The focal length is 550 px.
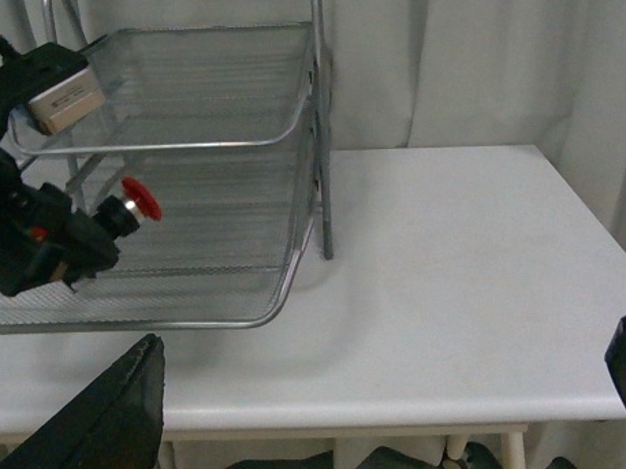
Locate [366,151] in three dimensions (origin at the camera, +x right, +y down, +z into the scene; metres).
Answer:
(0.079, -0.122, 0.791)

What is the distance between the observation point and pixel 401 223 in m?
0.630

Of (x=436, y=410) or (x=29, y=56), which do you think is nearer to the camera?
(x=29, y=56)

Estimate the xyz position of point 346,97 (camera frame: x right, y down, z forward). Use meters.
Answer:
(0.046, -0.188, 0.740)

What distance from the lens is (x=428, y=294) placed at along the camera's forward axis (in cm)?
52.5

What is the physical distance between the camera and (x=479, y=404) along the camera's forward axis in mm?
415

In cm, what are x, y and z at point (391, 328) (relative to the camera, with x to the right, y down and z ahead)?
(7.0, 8.4, 48.8)

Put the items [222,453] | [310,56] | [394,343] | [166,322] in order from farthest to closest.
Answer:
[222,453] > [310,56] > [394,343] > [166,322]

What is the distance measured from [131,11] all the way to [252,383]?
462 mm

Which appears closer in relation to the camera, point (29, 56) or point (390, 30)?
point (29, 56)

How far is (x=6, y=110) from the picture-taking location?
0.282 m

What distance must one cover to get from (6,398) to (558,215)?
1.929 ft

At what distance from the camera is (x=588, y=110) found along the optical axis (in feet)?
2.299

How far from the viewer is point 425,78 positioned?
72.1 cm

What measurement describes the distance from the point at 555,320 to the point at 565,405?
97 millimetres

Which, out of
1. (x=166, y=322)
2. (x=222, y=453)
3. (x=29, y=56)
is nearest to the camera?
(x=29, y=56)

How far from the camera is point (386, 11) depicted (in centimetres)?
67.1

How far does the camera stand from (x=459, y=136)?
2.566ft

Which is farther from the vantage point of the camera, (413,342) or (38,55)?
(413,342)

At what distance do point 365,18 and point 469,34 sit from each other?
13.7 cm

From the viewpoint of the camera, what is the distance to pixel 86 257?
34.0 centimetres

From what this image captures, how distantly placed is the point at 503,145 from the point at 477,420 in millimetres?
496

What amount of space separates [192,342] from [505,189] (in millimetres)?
432
